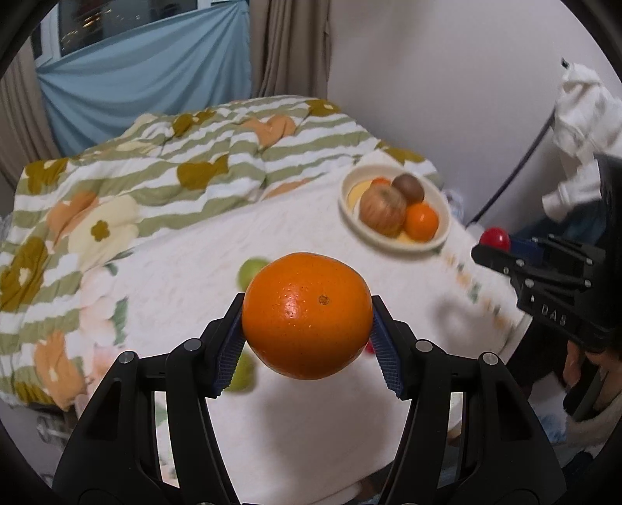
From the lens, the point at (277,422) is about 19 cm away.
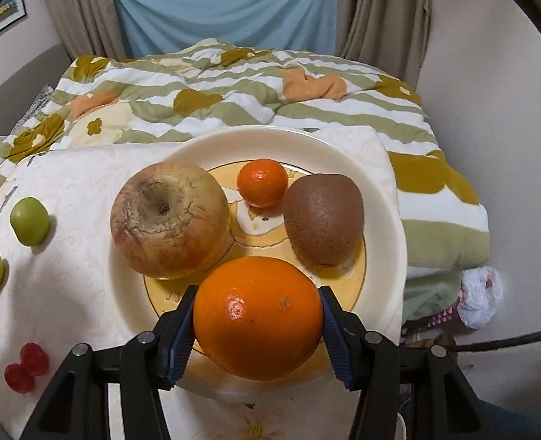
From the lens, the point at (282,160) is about 20 cm away.
